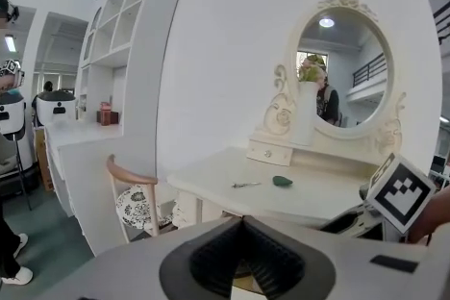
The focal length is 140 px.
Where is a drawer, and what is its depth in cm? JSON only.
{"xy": [269, 153], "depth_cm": 54.1}
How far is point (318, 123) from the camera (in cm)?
56.8
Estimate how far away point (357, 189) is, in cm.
39.0
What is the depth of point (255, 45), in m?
0.609
